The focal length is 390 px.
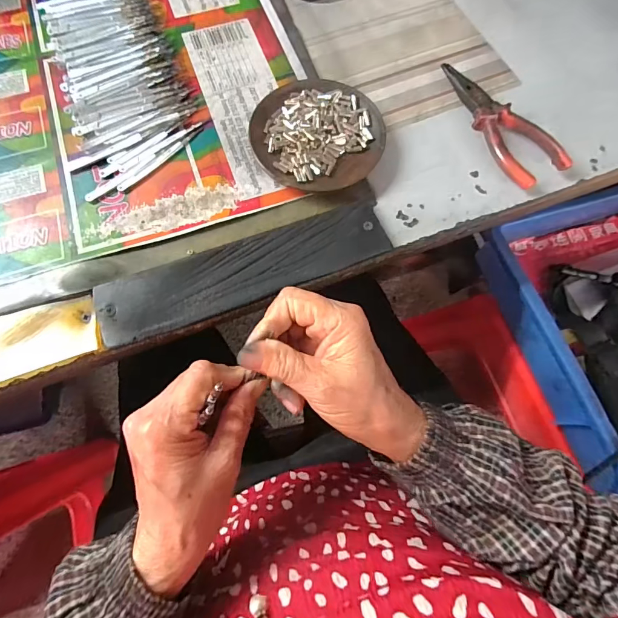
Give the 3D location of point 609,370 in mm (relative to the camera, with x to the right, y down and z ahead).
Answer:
(318, 59, 463)

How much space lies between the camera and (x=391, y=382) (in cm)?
25.3

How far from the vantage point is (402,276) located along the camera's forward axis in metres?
1.014

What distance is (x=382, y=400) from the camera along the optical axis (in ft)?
0.800

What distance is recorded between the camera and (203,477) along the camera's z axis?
0.750ft

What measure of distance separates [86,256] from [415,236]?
0.266m

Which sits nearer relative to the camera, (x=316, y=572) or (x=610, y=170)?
(x=316, y=572)

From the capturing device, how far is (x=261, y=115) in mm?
323

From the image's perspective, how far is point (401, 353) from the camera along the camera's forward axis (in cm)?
53.5

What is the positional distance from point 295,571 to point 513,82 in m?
0.462

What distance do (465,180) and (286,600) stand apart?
336 mm

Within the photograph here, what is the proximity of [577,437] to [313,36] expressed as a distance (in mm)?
496

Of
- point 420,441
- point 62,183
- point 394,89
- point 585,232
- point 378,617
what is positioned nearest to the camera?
point 378,617

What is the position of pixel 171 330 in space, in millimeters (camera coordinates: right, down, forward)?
(-101, 14, 282)

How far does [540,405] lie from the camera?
49.2cm

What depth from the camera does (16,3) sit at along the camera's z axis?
33.9cm

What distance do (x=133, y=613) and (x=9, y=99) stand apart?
0.405m

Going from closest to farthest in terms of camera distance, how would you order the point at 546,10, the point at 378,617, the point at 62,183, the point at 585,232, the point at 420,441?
the point at 378,617 < the point at 420,441 < the point at 62,183 < the point at 546,10 < the point at 585,232

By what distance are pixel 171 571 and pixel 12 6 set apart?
51.6 cm

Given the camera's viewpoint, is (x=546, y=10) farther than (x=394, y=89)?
Yes

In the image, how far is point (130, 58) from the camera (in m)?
0.319

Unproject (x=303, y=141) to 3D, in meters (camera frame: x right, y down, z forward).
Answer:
(-0.006, -0.146, 0.319)

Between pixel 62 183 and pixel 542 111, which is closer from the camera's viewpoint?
pixel 62 183
